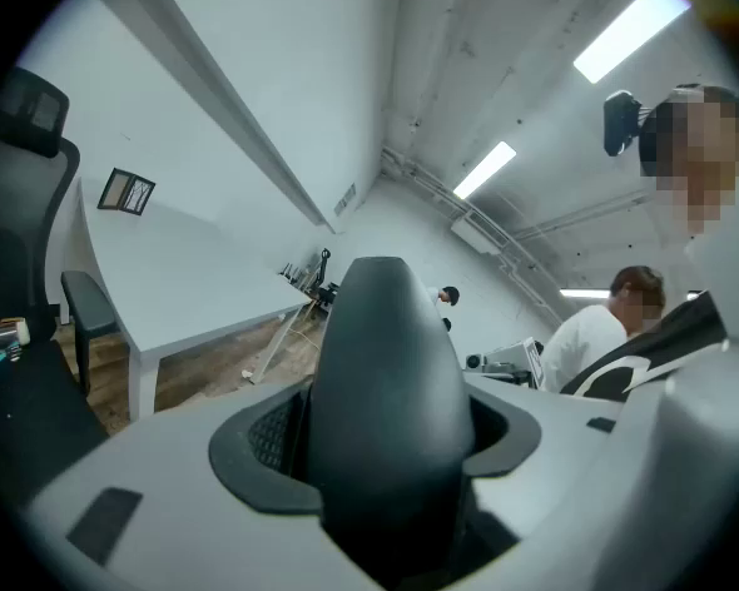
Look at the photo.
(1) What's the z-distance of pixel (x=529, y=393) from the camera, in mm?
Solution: about 65 mm
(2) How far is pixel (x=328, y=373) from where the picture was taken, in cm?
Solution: about 8.5 cm
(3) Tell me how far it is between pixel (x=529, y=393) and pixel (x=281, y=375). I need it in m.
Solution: about 1.651 m
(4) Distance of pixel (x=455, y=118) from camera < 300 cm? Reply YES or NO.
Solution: YES
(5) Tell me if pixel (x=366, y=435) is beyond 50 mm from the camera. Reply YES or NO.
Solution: YES
